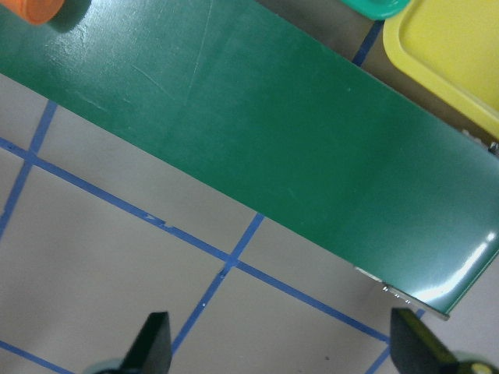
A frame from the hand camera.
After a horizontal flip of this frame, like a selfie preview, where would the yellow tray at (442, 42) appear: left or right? Left
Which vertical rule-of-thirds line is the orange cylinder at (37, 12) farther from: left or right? Right
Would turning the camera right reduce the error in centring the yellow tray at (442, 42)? Yes
